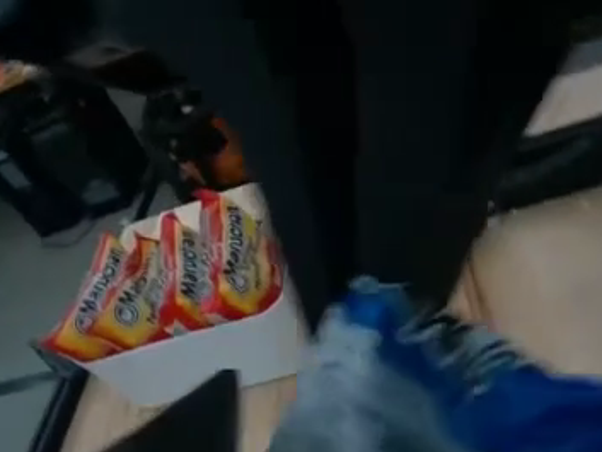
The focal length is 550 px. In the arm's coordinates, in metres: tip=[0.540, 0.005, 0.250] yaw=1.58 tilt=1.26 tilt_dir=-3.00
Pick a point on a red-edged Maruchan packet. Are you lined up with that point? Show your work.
Red-edged Maruchan packet: pixel (246, 270)
Where the gripper would land, going straight down: (352, 399)
Offset right in the picture ~ -0.111 m
Offset up in the picture ~ 0.272 m
Picture right, in the arm's axes = (cos(yaw), sin(yaw)) = (cos(1.58), sin(1.58)) = (-0.009, 1.000)
Picture up, in the arm's axes = (-sin(yaw), cos(yaw)) = (-1.000, -0.009)
Move = offset right * picture right + offset up * picture up = -0.111 * (-0.009, 1.000) + 0.272 * (-1.000, -0.009) = (-0.271, -0.113) m
Goal = tip + move = (0.540, 0.005) + (-0.271, -0.113) = (0.269, -0.108) m
Distance to move = sqrt((-0.271)**2 + (-0.113)**2) = 0.294 m
Lined up (within 0.02 m)? 0.294 >= 0.02, so no
